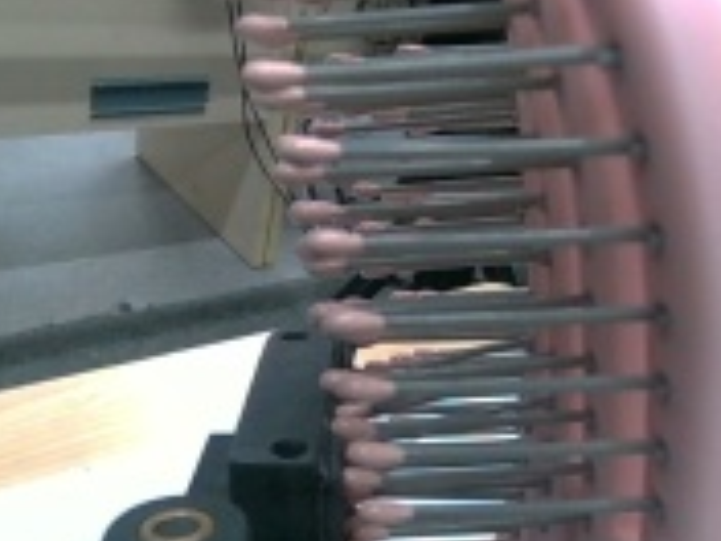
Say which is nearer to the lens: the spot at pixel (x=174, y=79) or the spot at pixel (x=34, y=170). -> The spot at pixel (x=174, y=79) is the nearer one.
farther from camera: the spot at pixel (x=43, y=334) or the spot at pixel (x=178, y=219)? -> The spot at pixel (x=178, y=219) is more distant.
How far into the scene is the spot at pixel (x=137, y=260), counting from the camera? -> 1.79 metres from the camera.
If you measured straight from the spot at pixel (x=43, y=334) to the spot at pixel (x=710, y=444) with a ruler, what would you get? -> Around 1.57 metres, point to point.
